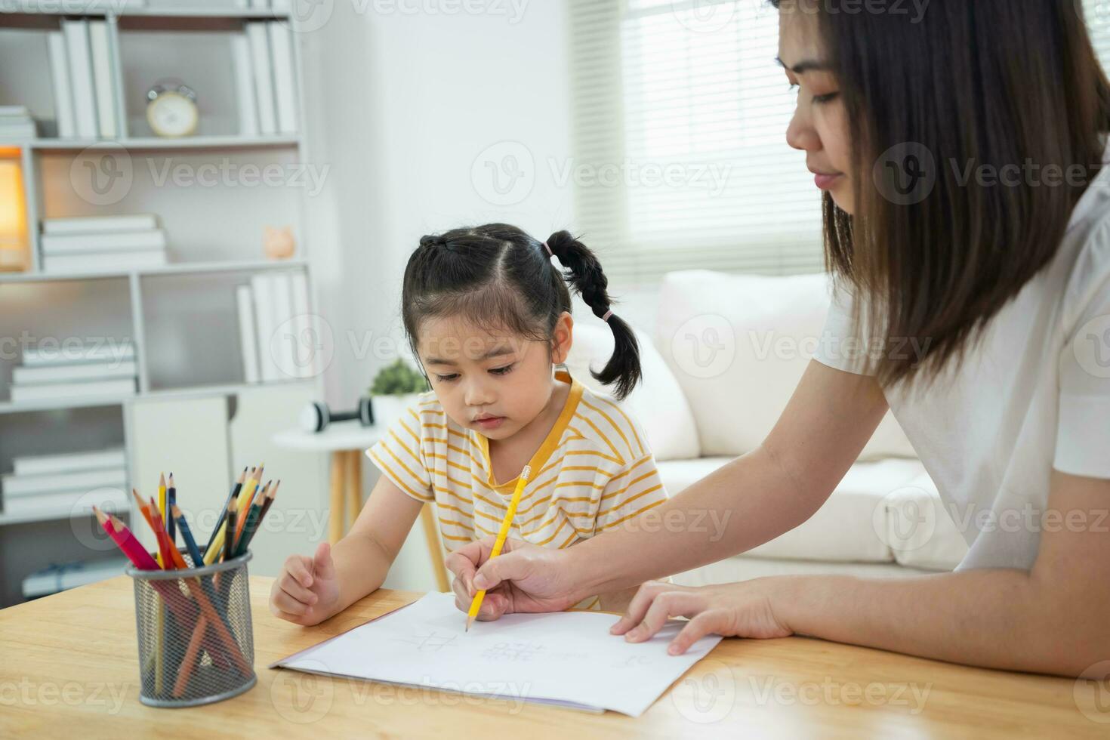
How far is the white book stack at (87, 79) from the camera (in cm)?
274.6
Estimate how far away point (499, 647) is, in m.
0.737
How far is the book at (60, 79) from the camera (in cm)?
274.0
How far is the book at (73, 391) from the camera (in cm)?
274.2
